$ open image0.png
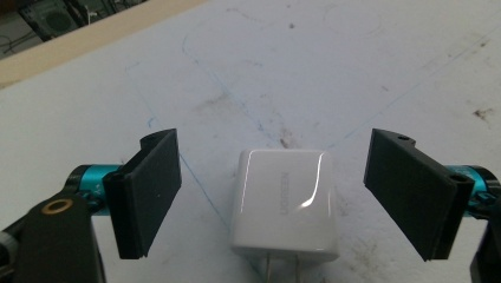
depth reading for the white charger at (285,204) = 11.3 centimeters.
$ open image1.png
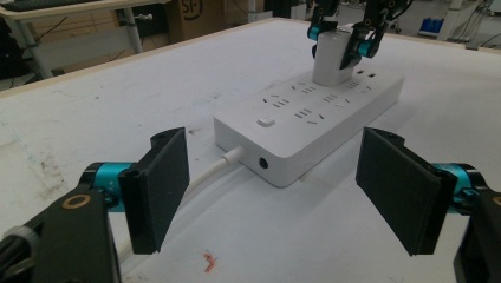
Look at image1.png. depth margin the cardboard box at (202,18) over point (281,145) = 231.1 centimeters.
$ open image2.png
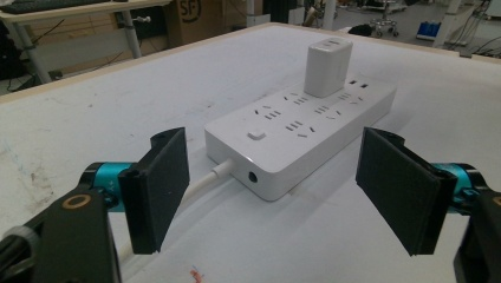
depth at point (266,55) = 47.1 centimeters.
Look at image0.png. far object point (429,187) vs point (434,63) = Point (434,63).
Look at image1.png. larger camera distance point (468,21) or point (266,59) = Point (468,21).
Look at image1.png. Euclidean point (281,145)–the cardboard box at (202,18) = 265.6 centimeters.
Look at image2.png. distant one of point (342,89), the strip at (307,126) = Point (342,89).
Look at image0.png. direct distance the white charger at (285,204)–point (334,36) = 16.7 centimeters.
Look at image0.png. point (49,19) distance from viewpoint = 105.7 centimeters.
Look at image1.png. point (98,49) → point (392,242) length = 196.9 centimeters.
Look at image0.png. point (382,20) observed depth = 22.6 centimeters.
